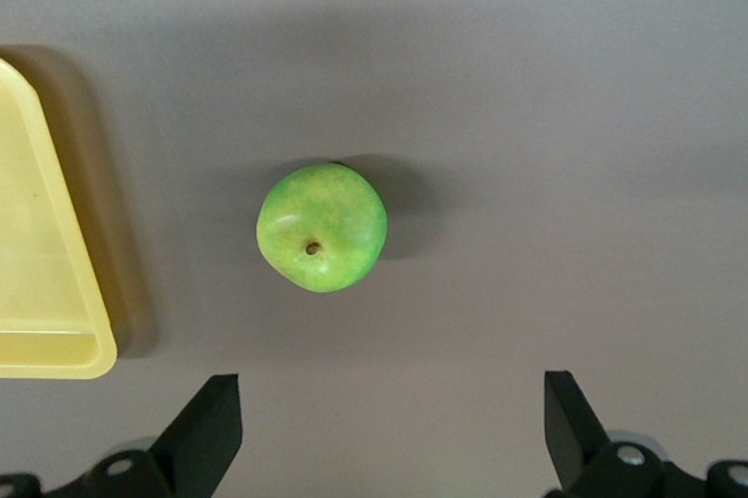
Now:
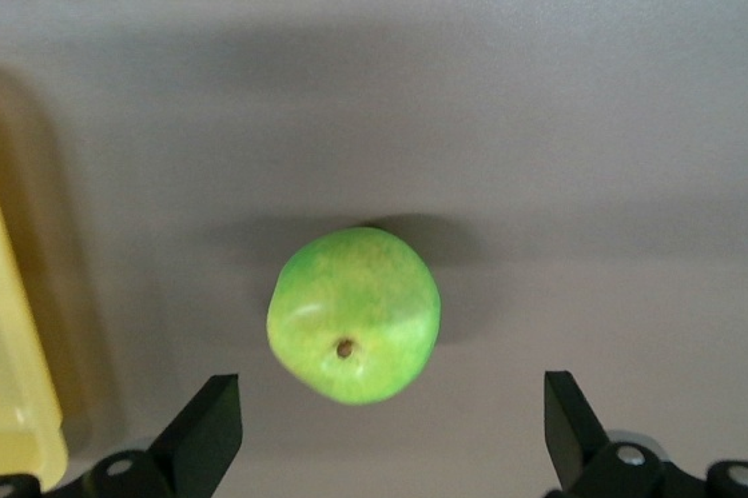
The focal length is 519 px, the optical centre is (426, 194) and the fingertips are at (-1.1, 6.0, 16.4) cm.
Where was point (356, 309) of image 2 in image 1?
[317, 217]
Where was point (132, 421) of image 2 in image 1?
[163, 325]
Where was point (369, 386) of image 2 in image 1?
[330, 276]
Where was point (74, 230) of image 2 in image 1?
[113, 174]
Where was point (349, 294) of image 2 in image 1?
[311, 206]
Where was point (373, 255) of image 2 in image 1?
[330, 180]
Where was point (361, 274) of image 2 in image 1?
[320, 192]
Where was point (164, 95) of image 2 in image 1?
[178, 68]
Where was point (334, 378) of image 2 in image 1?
[305, 270]
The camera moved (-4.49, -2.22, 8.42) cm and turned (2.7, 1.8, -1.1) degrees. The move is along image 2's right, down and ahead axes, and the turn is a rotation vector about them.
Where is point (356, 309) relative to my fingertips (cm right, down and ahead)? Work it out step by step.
In image 1: (317, 217)
Lens distortion: small
Corrected for the turn = (317, 217) rotated by (-2.7, -1.8, 1.1) degrees = (299, 240)
Disparity in y = 240 - 309 = -69 px
Pixels from centre = 240 - 194 = 46 px
Depth = (focal length * move down - pixels from centre * move ahead) / disparity = (519 * (-2.22) - 46 * 8.42) / (-69) = (-1152.18 - 387.32) / (-69) = -1539.5 / (-69) = 22.3 cm
Right of the camera = (x - centre x) * depth / focal length = (356 - 426) * 22.3 / 519 = -3.0 cm
Down from the camera = (y - centre y) * depth / focal length = (309 - 194) * 22.3 / 519 = 4.9 cm
From the fingertips = (right, down, depth) - fingertips = (-3.0, 4.9, 22.3) - (-1.1, 6.0, 16.4) = (-1.9, -1.1, 5.9) cm
Between the fingers? no
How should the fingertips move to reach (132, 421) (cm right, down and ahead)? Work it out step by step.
In image 1: (163, 325)
Lens distortion: small
Corrected for the turn = (163, 325) rotated by (-2.7, -1.8, 1.1) degrees = (136, 348)
Disparity in y = 348 - 421 = -73 px
Pixels from centre = 348 - 194 = 154 px
Depth = (focal length * move down - pixels from centre * move ahead) / disparity = (519 * (-2.22) - 154 * 8.42) / (-73) = (-1152.18 - 1296.68) / (-73) = -2448.86 / (-73) = 33.5 cm
Right of the camera ~ -19.2 cm
Down from the camera ~ 14.9 cm
From the fingertips = (right, down, depth) - fingertips = (-19.2, 14.9, 33.5) - (-1.1, 6.0, 16.4) = (-18.1, 8.9, 17.1) cm
Between the fingers? no
